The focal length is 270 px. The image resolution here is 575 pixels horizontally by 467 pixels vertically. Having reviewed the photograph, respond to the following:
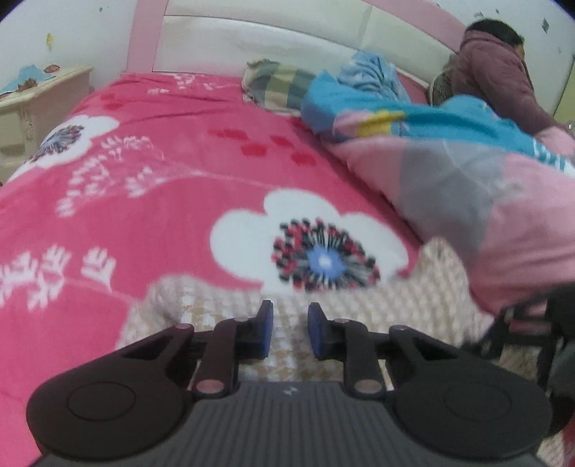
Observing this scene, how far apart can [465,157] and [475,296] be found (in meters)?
0.18

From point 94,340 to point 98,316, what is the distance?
0.02m

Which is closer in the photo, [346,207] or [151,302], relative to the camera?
[151,302]

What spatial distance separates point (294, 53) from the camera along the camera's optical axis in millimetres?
695

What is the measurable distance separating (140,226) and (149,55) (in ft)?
2.43

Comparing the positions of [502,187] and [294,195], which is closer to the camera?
[502,187]

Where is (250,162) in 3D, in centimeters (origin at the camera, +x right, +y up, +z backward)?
(-6.0, 12.4, -39.5)

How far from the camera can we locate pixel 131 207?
263 mm

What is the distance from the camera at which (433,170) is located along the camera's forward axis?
0.29 meters

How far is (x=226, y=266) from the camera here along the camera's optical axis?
0.25 m

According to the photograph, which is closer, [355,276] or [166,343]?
[166,343]

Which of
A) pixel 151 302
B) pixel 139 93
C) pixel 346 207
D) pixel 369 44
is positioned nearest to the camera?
pixel 151 302

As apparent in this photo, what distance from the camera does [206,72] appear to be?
2.248 feet

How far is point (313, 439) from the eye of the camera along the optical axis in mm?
44

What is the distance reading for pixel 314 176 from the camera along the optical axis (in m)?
0.41

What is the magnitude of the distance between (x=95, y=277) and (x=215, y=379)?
20.1cm

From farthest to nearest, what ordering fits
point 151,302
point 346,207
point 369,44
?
point 369,44, point 346,207, point 151,302

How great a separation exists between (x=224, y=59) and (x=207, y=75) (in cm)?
7.7

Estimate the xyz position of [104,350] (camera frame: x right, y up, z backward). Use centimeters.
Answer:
(-13.8, -8.0, -15.4)

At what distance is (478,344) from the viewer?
5.61 inches

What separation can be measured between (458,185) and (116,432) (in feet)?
1.14

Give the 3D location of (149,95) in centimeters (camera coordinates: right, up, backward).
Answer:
(-32.7, 34.7, -49.6)

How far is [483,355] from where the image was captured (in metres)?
0.14
